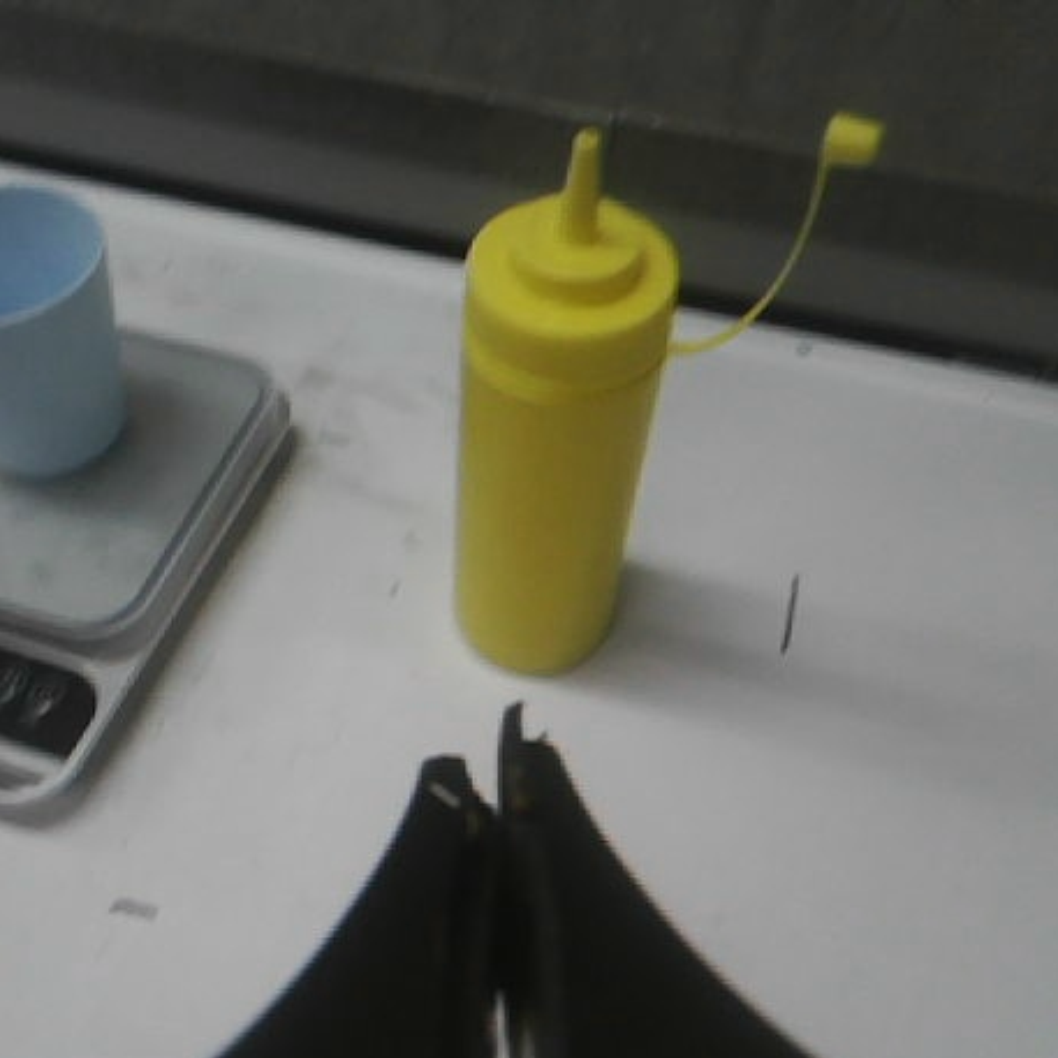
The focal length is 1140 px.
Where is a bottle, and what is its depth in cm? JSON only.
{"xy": [575, 276], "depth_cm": 30.9}
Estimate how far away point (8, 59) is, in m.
0.57
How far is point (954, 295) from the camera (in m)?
0.53
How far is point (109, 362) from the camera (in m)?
0.42
